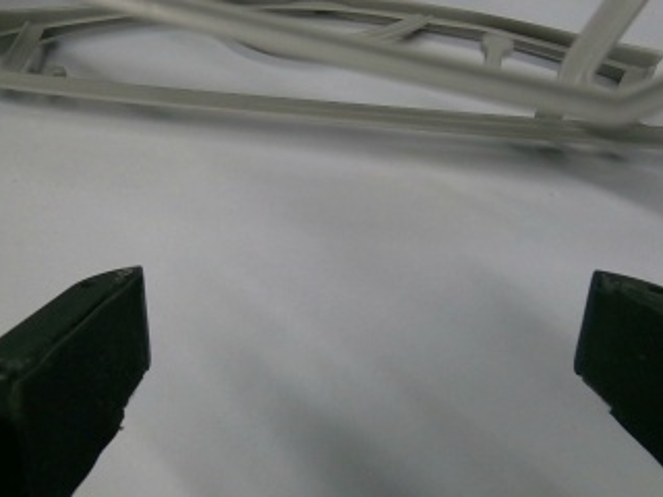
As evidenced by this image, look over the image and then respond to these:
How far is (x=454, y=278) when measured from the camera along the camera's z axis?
0.155 metres

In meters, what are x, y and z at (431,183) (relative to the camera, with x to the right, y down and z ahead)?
(0.040, -0.026, 0.180)

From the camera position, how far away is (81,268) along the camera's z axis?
0.548 feet

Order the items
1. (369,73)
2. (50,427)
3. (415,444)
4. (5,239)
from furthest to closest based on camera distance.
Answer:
(369,73), (5,239), (415,444), (50,427)

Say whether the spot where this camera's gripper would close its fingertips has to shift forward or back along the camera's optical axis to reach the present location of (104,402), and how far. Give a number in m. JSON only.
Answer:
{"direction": "back", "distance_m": 0.042}

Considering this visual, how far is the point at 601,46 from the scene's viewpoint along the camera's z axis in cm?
20.6

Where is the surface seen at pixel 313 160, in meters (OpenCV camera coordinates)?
(-0.008, -0.037, 0.190)

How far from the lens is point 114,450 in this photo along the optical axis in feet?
0.425

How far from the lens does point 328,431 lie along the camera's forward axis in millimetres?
130

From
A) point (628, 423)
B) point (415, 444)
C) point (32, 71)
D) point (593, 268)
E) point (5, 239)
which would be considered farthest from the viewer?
point (32, 71)

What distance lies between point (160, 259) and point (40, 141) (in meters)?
0.101

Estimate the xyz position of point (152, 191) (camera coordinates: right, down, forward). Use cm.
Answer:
(-7.5, -2.4, 18.6)

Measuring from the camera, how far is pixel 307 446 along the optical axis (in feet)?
0.419

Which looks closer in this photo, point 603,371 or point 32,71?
point 603,371

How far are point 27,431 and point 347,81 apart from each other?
7.85 inches

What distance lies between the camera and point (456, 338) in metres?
0.143

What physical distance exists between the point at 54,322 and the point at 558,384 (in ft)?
0.428

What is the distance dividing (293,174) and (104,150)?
0.298 feet

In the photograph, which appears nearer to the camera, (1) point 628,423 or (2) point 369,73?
(1) point 628,423

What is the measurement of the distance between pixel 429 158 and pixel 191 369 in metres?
0.122

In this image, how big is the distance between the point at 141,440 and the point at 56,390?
8.3 cm

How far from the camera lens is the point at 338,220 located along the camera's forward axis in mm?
172

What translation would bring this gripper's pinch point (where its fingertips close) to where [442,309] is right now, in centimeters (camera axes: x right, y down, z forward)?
(3.1, 1.4, 3.6)

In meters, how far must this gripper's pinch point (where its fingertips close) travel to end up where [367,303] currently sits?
0.042

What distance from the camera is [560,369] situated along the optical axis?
0.136m

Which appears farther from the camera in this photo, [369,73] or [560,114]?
[369,73]

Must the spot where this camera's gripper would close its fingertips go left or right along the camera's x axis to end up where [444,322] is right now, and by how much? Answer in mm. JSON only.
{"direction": "right", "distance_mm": 31}
